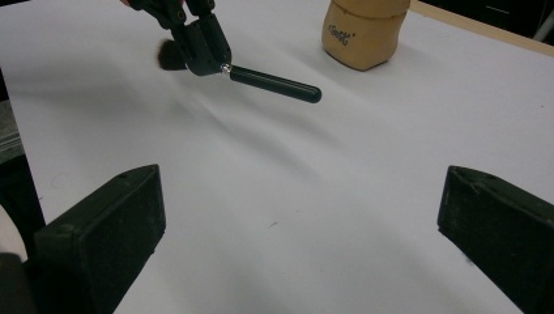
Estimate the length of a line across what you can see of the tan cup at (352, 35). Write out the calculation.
Real size ≈ 8.1 cm
Edge pixels: (322, 35), (397, 35)
Size in the image = 397 − 322 = 75 px
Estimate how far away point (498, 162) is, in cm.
22.5
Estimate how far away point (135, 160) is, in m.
0.228
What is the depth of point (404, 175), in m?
0.217
